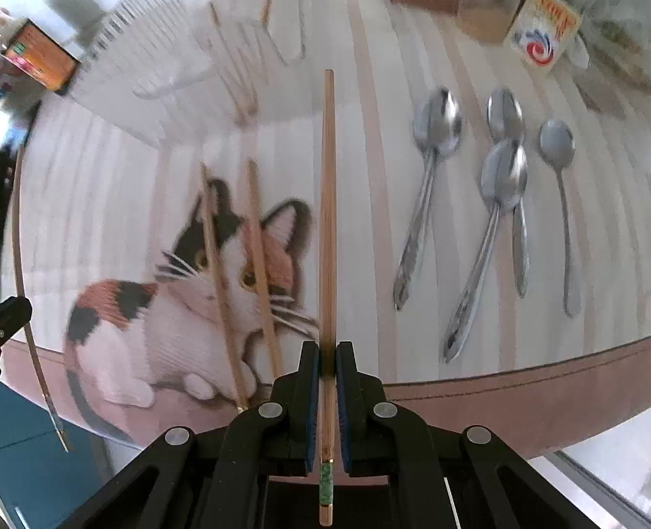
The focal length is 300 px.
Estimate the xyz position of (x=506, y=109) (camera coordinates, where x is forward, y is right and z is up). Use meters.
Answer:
(0.181, 0.139, 0.121)

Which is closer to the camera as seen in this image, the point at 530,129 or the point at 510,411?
the point at 510,411

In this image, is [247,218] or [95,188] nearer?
[247,218]

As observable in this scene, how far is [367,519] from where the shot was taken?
17.2 cm

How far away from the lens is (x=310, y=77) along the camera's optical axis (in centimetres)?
21.9

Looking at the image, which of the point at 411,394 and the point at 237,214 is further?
the point at 237,214

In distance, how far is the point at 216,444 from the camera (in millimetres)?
65

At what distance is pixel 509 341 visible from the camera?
6.91 inches

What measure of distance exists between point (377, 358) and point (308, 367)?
9.9 centimetres

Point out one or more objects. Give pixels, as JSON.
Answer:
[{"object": "clear utensil holder", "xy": [249, 63]}]

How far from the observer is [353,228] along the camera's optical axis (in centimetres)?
19.9

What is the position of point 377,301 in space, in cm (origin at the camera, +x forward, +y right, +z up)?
(19.1, 3.3, -2.3)

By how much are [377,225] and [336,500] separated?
20.6cm

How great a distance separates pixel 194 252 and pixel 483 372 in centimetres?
22.3

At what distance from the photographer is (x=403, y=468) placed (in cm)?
5.4

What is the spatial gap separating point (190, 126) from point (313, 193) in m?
0.12

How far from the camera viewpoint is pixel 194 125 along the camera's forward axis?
0.21 meters

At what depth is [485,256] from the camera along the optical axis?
184 mm
